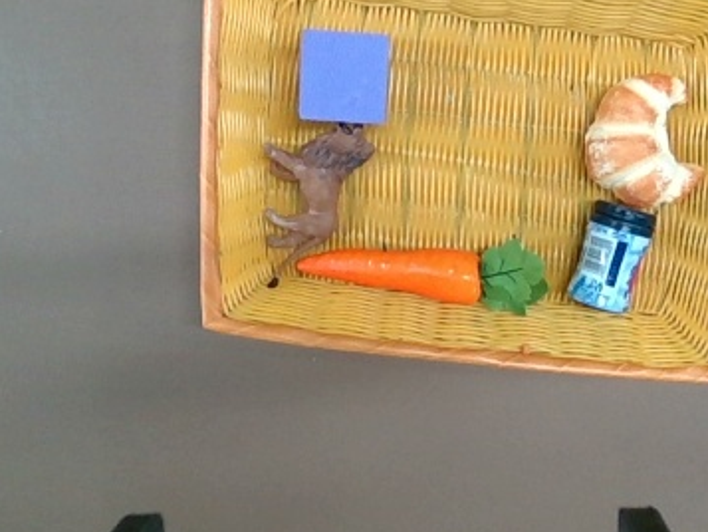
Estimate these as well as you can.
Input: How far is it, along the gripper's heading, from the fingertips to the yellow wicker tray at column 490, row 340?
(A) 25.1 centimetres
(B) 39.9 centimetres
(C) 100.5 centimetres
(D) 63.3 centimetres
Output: (B)
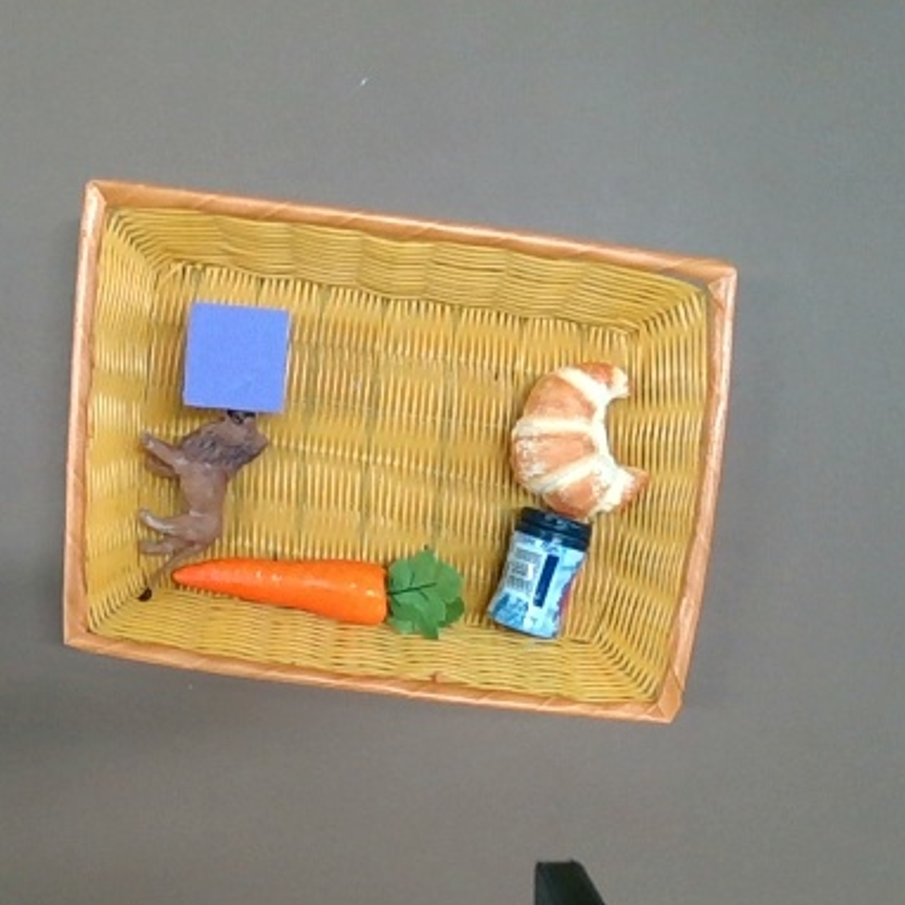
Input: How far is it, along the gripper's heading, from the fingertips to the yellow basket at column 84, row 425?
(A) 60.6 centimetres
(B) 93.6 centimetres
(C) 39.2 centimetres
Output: (C)
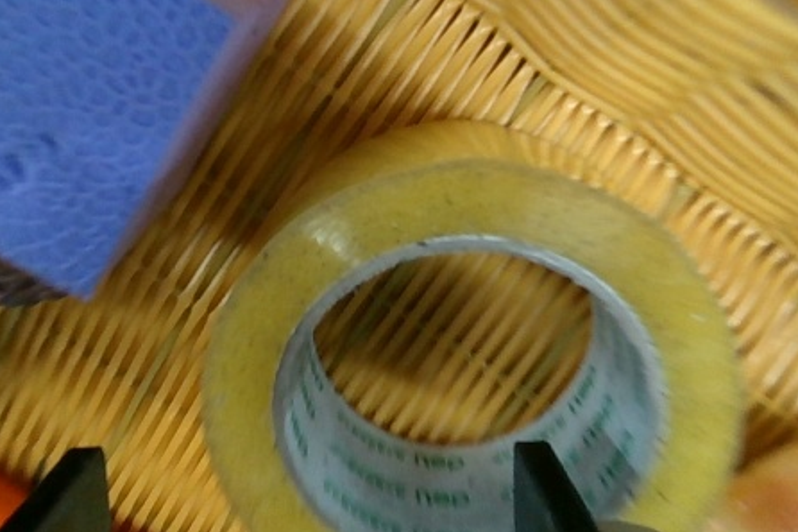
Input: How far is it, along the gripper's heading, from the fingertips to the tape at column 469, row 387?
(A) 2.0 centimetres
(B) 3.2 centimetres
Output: (A)
